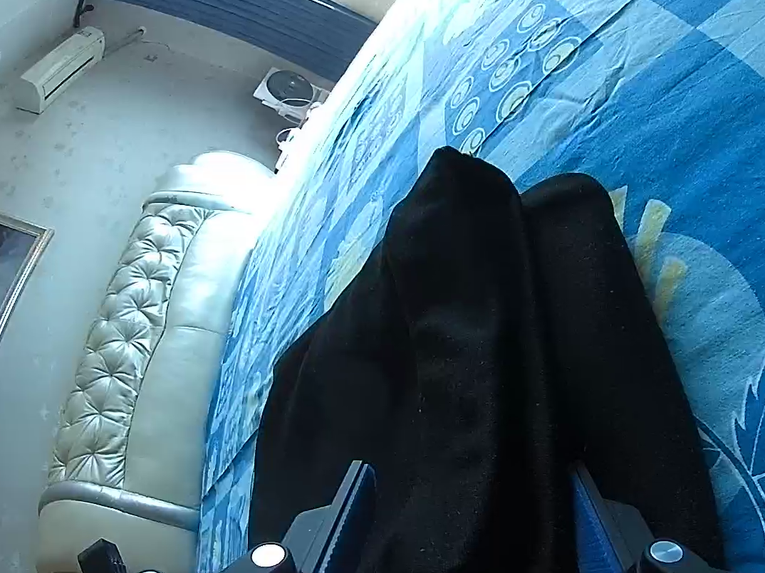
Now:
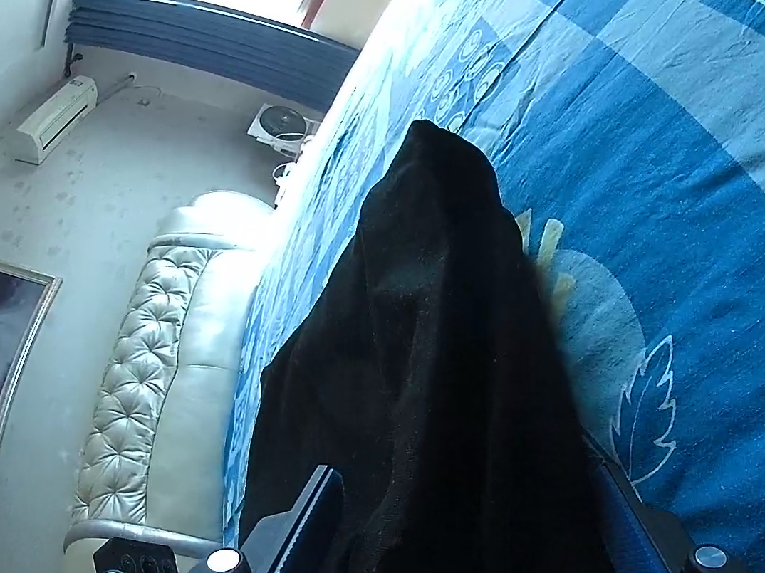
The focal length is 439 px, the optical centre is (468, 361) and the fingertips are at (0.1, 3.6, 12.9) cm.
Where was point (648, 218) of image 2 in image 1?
out of view
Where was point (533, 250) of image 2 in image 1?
[630, 228]
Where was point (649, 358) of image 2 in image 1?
out of view
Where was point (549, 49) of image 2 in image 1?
[638, 31]
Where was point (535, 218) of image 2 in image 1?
[632, 197]
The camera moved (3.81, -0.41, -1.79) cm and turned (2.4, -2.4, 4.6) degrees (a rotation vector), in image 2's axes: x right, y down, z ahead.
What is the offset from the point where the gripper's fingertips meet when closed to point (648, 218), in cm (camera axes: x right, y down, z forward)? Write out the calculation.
In image 1: out of view, so can't triangulate
Depth by eye ~ 11.9 cm
Right of the camera ~ 5.4 cm
Down from the camera ~ -4.3 cm
From the fingertips = (right, down, depth) - fingertips = (5.4, -4.3, 11.9) - (0.1, 3.6, 12.9) = (5.3, -7.9, -1.0) cm
Between the fingers? no
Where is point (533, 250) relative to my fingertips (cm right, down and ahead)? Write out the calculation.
In image 1: (630, 228)
Lens distortion: too large to triangulate
Depth by eye ~ 16.6 cm
Right of the camera = (x - centre x) * depth / focal length = (533 - 468) * 16.6 / 439 = 2.5 cm
Down from the camera = (y - centre y) * depth / focal length = (250 - 361) * 16.6 / 439 = -4.2 cm
From the fingertips = (right, down, depth) - fingertips = (2.5, -4.2, 16.6) - (0.1, 3.6, 12.9) = (2.4, -7.8, 3.7) cm
Between the fingers? no
